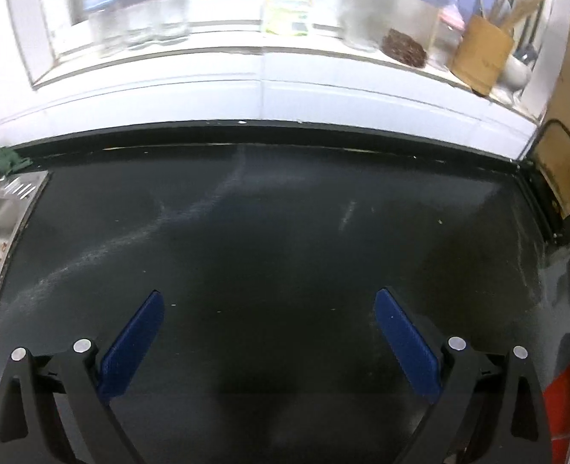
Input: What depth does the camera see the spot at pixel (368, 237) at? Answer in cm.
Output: 35.2 centimeters
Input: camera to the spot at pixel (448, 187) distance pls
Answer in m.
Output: 0.432 meters
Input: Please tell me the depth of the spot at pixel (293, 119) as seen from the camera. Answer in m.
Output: 0.416 meters
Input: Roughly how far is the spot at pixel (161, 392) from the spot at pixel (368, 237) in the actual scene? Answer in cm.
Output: 32.4 centimeters
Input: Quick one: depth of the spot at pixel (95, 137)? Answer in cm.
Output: 37.9 centimeters
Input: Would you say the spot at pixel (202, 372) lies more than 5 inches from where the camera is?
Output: yes
